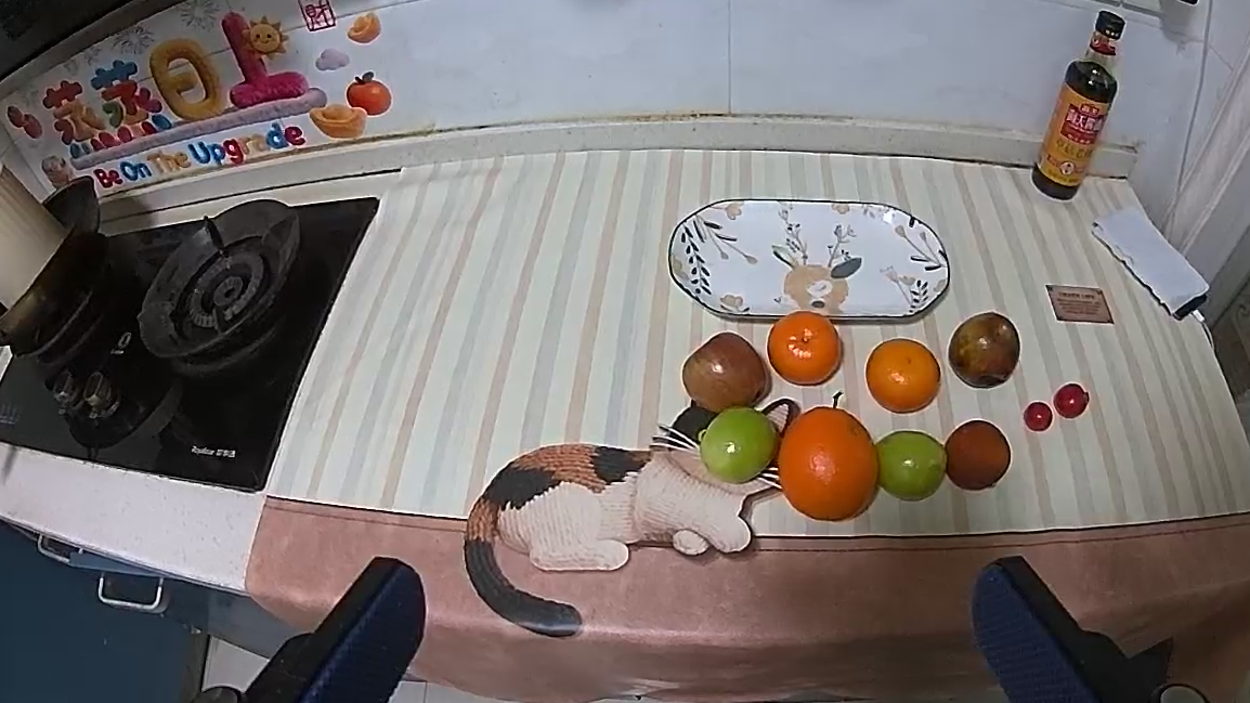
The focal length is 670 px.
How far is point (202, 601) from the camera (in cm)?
56.0
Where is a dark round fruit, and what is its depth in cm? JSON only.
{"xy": [977, 454], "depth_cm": 47.9}
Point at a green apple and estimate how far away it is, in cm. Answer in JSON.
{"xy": [911, 459], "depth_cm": 48.6}
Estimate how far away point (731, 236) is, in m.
0.670
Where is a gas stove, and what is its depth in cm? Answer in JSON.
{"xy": [178, 366], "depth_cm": 60.2}
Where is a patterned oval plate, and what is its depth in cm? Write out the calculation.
Position in the image: (755, 259)
Endpoints: (668, 256), (948, 262)
Size in the image = √((948 − 668)² + (262 − 256)²) = 280 px
Real size ≈ 27.8 cm
Distance from the camera = focal length × real size ÷ size in the image = 670 × 27.8 ÷ 280 = 66.5 cm
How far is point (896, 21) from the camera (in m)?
0.619
